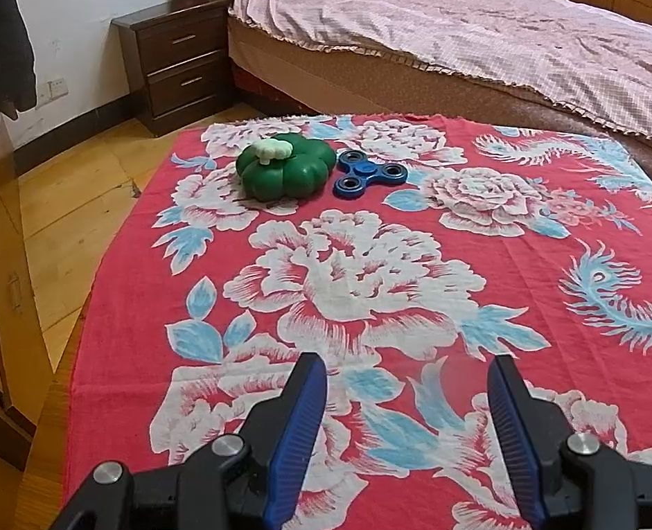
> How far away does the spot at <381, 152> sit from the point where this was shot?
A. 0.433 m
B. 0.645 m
A
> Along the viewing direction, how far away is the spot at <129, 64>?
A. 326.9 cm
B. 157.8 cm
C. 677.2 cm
B
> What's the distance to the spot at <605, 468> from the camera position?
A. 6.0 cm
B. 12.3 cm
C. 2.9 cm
A
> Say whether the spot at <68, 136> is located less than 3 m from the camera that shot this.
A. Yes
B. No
A
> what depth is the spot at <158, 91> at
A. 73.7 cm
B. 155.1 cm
B
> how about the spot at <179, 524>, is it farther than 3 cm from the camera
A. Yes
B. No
A
